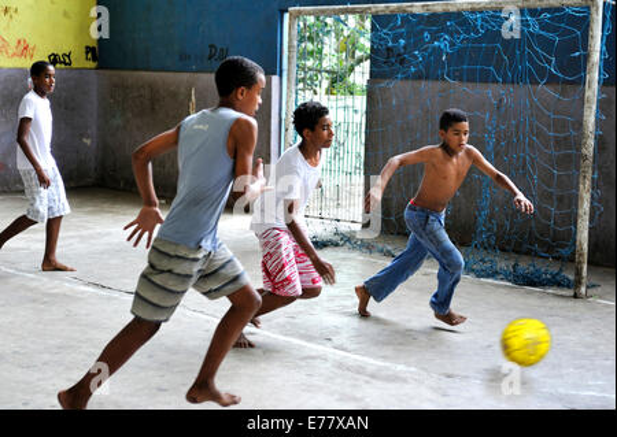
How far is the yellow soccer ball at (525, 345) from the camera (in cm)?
450.4
